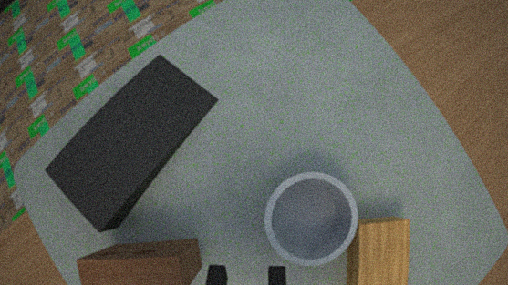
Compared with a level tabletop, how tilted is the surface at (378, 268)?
0 degrees.
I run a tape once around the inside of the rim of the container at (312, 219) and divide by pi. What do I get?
6.1 centimetres.
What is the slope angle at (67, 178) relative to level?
14 degrees.
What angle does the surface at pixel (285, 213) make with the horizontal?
0 degrees.
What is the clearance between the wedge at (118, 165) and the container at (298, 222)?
8.8 centimetres.
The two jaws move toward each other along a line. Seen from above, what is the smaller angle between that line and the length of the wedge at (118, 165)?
52 degrees.
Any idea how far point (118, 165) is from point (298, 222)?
15.9 centimetres.
